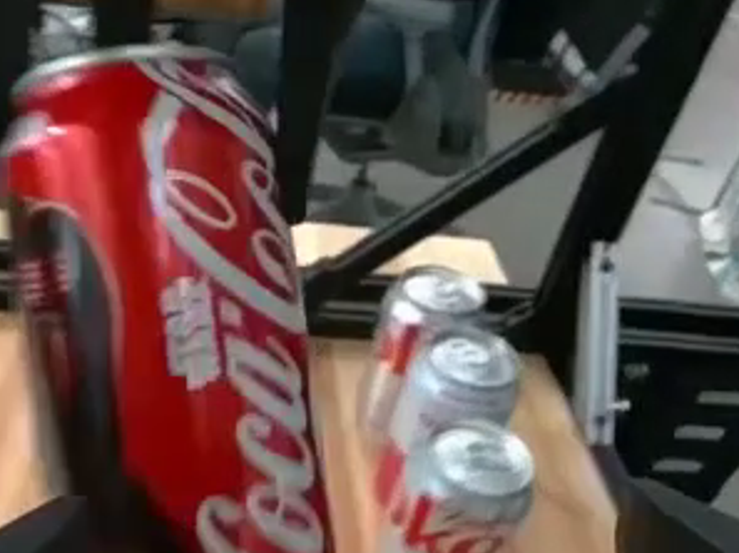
What's the grasp width for the silver lid at 481,457?
Answer:
Just about 5.1 cm.
I want to know how far the white can at 436,297 is from the camera.
Answer:
The camera is 51.5 cm from the white can at 436,297.
I want to know how far the red can at 155,257 is from the camera.
Answer:
15.3 cm or so.
please estimate depth for the silver lid at 481,457
Answer:
Its depth is about 42.6 cm.
Estimate the real-world distance between the red can at 155,257 and the silver lid at 481,457.
Answer:
The distance is about 31.2 cm.
